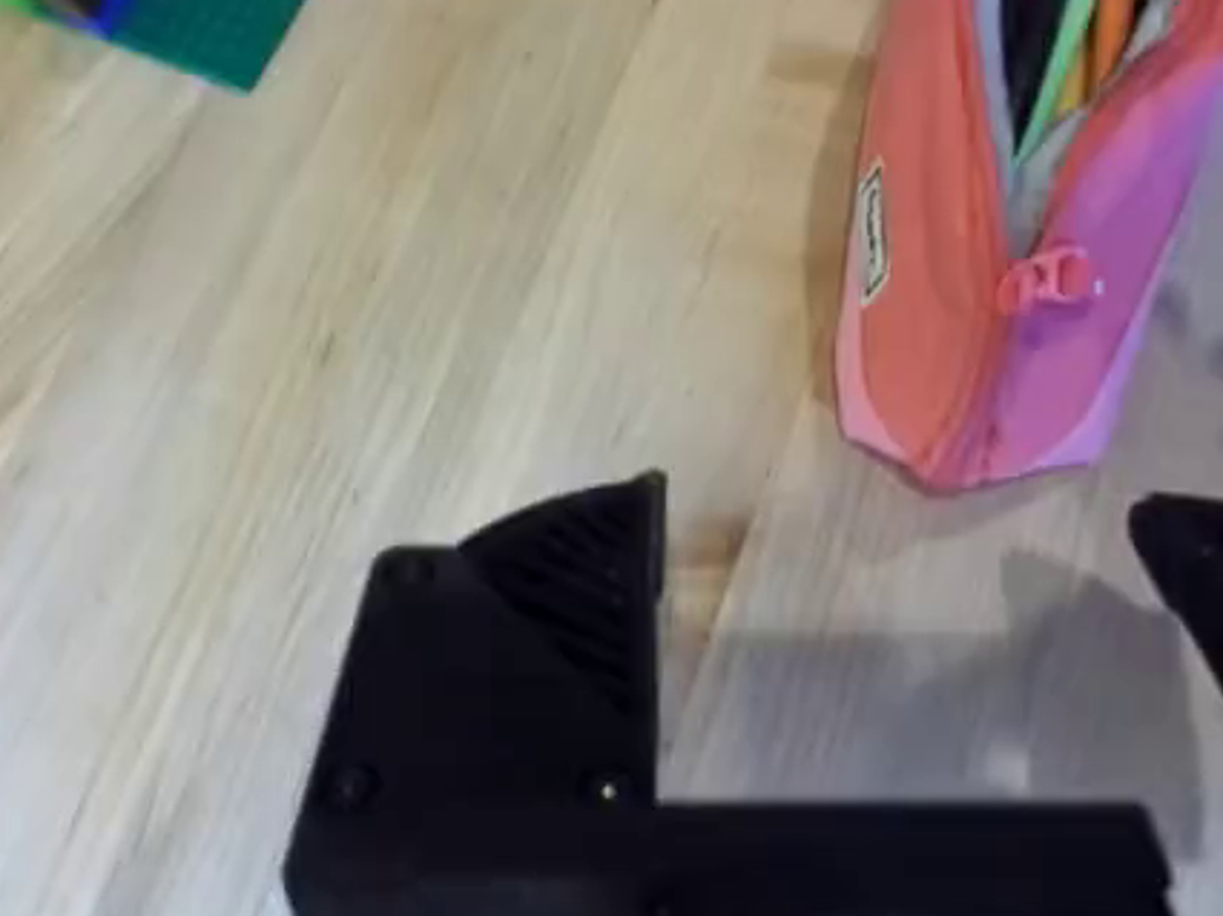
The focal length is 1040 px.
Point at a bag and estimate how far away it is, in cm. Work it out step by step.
Position in the image: (1003, 254)
Opposite edges: (865, 139), (1176, 221)
Apparent size = √((1176 − 865)² + (221 − 139)²) = 322 px
Real size ≈ 8.1 cm
Distance = focal length × real size ÷ apparent size = 1040 × 8.1 ÷ 322 = 26.2 cm
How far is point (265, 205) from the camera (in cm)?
35.0
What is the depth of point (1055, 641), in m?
0.296
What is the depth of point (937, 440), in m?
0.277
